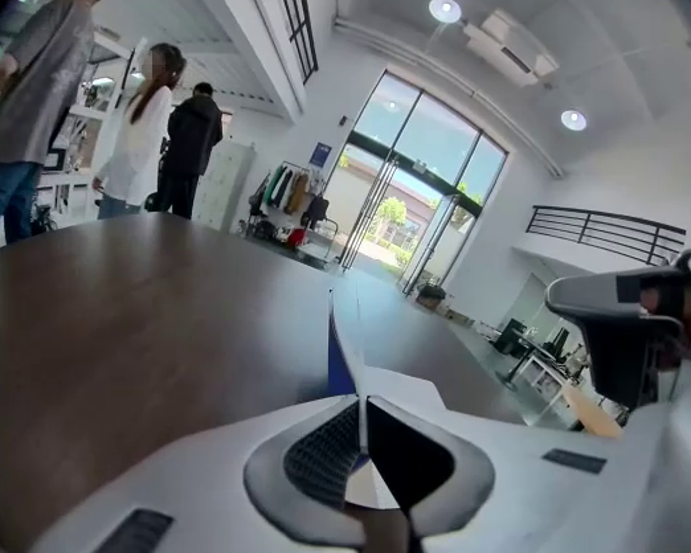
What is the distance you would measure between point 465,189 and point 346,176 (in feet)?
8.701

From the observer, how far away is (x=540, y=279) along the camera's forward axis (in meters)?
4.241

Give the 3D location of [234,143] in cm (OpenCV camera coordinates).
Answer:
(-190.7, -231.5, 294.6)

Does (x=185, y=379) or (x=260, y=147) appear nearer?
(x=185, y=379)

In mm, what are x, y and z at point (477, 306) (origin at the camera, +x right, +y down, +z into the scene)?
(3353, 704, 4411)

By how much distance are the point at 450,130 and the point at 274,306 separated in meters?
5.191

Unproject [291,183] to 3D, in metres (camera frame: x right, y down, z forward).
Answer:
(-0.942, -1.640, 3.343)

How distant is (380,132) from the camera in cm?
360.8

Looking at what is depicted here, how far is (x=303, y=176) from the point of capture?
10.941 ft

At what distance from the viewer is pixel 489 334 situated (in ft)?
14.760

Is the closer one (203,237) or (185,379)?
(185,379)

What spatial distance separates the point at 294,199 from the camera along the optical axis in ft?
10.929

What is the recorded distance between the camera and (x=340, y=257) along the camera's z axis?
427.0 centimetres

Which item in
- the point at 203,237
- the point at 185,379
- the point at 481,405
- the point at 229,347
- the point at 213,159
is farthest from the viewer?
the point at 213,159

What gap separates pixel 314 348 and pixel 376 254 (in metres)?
4.264

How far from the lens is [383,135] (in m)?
3.628

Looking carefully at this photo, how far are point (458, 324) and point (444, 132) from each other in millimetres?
4459

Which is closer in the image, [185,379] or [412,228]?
[185,379]

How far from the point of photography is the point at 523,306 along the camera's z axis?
447.7 cm

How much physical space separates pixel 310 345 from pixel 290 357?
0.164 feet

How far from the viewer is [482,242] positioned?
3996 millimetres

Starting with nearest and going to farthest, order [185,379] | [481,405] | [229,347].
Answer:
[185,379], [229,347], [481,405]

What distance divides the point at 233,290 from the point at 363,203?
3.959m
